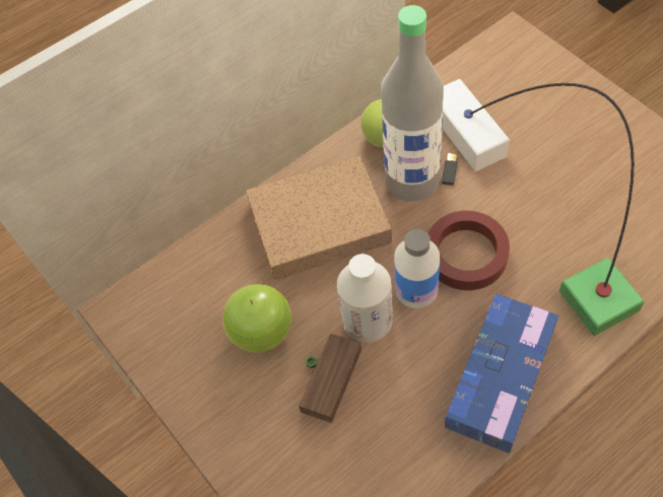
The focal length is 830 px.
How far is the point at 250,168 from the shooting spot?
1609 mm

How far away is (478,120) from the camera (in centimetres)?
114.7

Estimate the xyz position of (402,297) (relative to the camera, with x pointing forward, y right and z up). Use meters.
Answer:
(1.042, 0.089, -0.062)

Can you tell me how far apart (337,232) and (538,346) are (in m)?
0.29

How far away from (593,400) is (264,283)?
1023 mm

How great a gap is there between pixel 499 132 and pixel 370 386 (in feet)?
1.30

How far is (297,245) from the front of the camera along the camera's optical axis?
3.515 ft

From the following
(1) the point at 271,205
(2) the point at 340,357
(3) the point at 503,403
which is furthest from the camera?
(1) the point at 271,205

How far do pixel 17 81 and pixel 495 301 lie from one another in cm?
69.7

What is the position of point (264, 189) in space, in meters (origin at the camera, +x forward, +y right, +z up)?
(1.123, -0.090, 0.080)

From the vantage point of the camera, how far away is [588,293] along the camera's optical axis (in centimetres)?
100.8

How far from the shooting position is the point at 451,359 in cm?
101.0

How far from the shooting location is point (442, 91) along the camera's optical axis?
98.7cm

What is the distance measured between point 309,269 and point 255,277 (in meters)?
0.07

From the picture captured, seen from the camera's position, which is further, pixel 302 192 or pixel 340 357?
pixel 302 192

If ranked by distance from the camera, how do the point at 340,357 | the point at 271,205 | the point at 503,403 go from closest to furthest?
the point at 503,403 < the point at 340,357 < the point at 271,205

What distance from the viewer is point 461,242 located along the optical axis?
1095mm

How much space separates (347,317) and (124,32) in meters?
0.54

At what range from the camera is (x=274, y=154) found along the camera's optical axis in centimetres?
163.0

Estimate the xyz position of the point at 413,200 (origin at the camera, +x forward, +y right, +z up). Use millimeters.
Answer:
(1133, 112, 66)

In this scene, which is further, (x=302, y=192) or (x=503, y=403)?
(x=302, y=192)

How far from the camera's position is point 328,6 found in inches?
56.84
